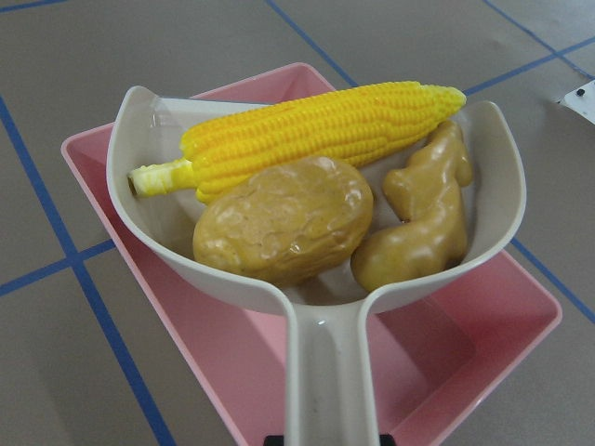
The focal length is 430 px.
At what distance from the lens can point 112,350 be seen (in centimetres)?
34.6

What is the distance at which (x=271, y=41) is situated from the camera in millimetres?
607

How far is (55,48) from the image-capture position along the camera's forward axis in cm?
52.7

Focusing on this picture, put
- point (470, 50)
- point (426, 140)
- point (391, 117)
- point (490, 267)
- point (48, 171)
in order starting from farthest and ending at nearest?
point (470, 50)
point (48, 171)
point (490, 267)
point (426, 140)
point (391, 117)

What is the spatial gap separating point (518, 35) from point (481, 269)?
0.564 m

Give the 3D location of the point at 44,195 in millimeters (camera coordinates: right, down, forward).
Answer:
(-243, -29, 414)

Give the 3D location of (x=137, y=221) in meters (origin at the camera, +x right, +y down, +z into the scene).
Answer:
(-0.070, -0.002, 0.189)

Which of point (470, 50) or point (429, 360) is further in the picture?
point (470, 50)

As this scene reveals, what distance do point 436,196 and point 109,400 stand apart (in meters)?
0.280

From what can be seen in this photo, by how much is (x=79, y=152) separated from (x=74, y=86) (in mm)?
202

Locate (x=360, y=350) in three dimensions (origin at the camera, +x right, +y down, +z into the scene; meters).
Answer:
(0.020, 0.041, 0.141)

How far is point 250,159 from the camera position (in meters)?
0.201

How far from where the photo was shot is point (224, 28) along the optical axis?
607 millimetres

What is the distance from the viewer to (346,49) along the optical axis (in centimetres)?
62.7

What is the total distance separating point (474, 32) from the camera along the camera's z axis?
71.6cm

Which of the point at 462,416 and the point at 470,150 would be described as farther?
the point at 462,416

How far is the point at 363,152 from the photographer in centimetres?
21.5

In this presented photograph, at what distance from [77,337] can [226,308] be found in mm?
120

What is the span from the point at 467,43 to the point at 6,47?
0.651 metres

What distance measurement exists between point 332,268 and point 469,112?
126mm

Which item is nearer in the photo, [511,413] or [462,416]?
[462,416]

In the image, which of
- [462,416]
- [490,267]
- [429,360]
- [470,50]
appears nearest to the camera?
[462,416]

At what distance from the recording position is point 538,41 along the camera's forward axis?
29.00 inches
